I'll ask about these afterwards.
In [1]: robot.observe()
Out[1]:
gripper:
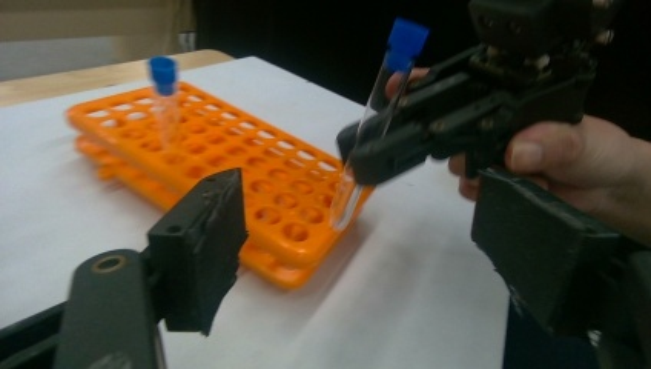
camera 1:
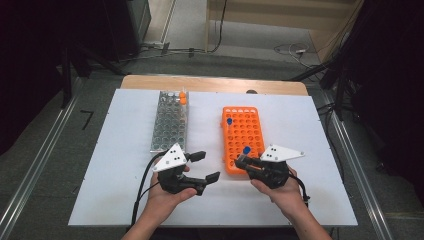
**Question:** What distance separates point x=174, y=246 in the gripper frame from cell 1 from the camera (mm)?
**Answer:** about 66 mm

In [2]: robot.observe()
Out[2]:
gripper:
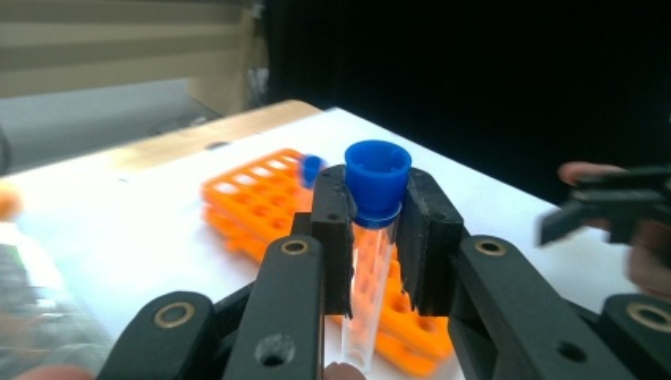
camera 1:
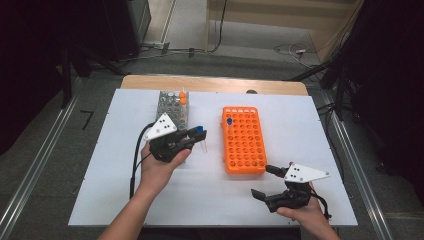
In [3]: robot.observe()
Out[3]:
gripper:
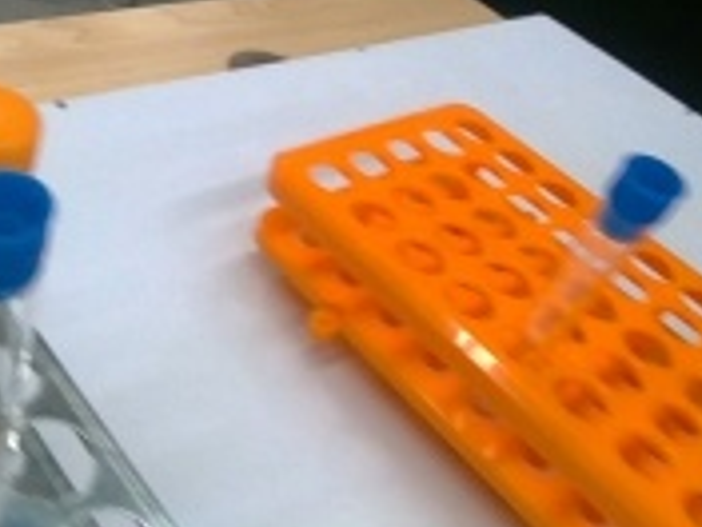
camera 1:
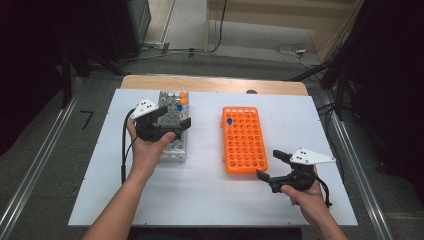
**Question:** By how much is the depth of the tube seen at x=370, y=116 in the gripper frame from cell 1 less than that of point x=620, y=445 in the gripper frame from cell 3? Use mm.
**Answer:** 102 mm

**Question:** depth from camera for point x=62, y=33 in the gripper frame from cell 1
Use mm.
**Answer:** about 1325 mm

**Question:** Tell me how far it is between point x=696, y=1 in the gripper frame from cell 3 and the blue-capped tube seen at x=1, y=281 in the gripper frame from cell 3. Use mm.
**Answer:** about 1206 mm

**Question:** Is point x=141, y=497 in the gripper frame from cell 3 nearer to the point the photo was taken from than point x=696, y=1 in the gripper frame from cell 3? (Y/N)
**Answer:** Y

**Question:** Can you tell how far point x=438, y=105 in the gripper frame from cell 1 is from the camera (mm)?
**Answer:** about 191 mm

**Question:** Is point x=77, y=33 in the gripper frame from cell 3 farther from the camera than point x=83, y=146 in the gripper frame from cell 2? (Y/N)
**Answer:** N

